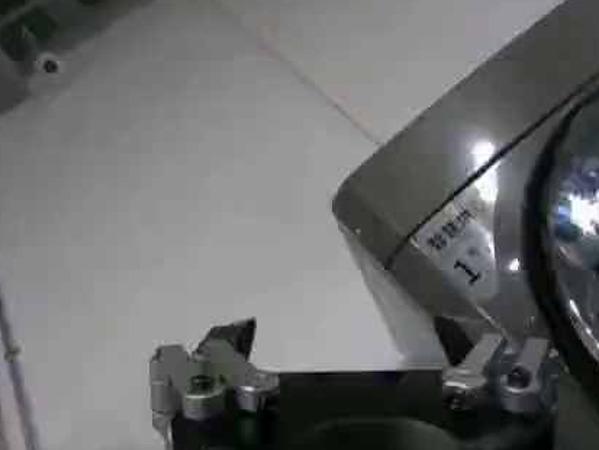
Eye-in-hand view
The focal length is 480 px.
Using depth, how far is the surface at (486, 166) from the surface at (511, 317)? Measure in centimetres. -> Roughly 20.3 centimetres.
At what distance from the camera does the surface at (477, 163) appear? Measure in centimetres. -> Roughly 61.6 centimetres from the viewpoint.
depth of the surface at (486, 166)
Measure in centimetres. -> Estimated at 61.2 centimetres.
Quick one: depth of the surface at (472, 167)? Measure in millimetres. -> 617 millimetres from the camera.
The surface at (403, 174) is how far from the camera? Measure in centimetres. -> The depth is 65.1 centimetres.
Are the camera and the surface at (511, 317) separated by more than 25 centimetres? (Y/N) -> Y.
